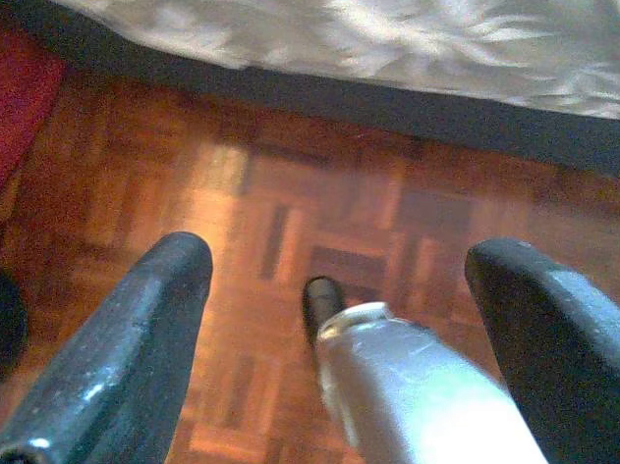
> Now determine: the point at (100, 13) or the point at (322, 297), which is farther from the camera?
the point at (322, 297)
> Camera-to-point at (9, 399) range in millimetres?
665 mm
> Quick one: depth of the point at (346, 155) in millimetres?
680 mm
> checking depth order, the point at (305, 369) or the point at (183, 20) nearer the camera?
the point at (183, 20)
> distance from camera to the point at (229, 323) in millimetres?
670 mm
